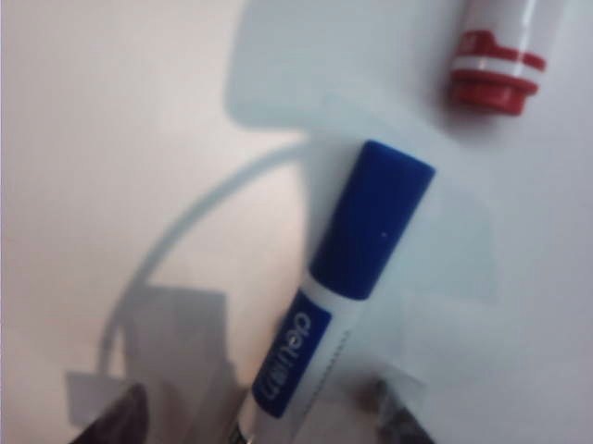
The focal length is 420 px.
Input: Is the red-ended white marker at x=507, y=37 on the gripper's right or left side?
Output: Right.
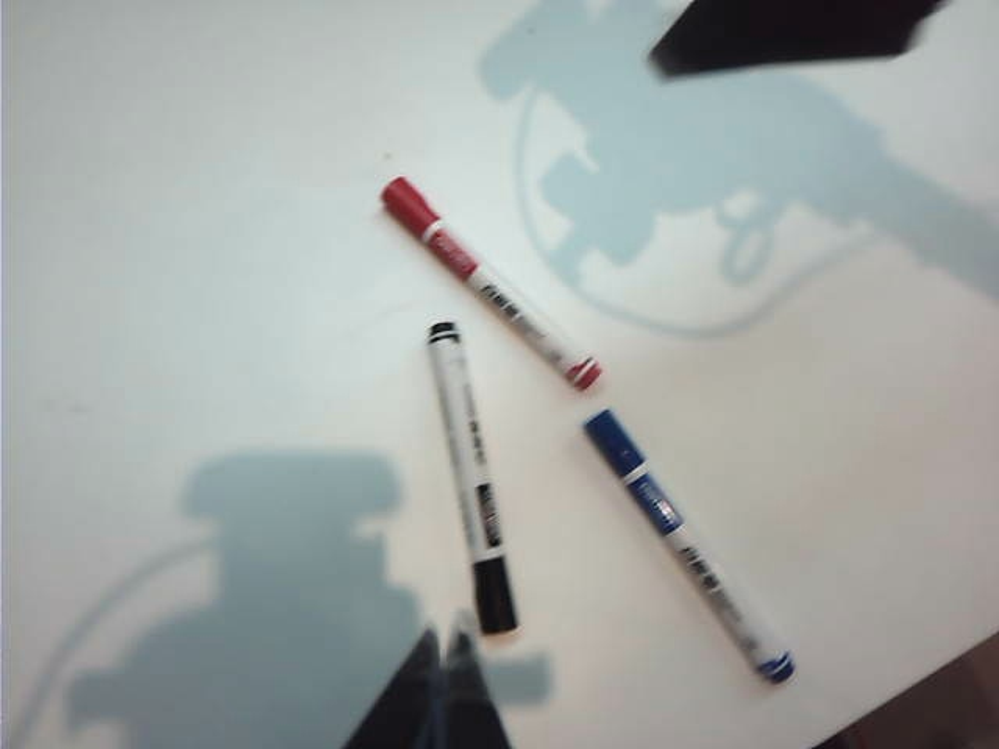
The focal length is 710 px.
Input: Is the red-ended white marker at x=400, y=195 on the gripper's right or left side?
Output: Left.
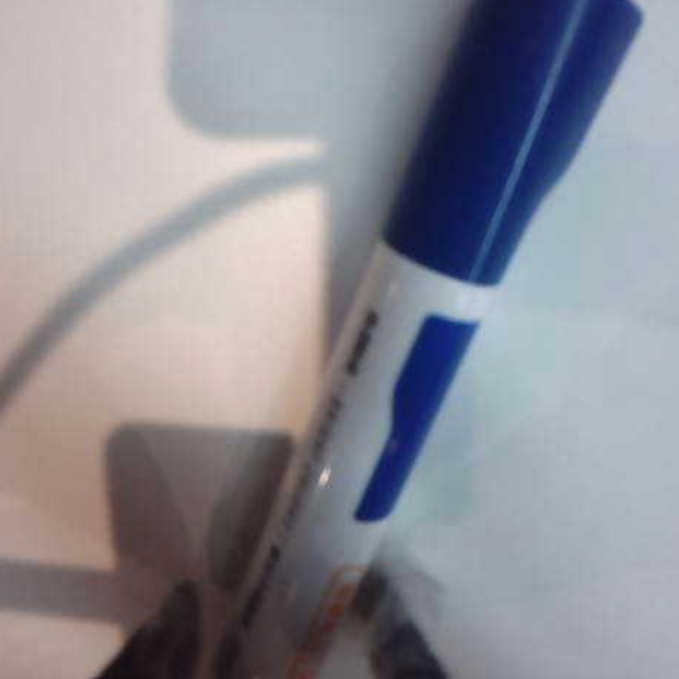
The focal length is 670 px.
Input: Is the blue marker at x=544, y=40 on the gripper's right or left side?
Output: Right.
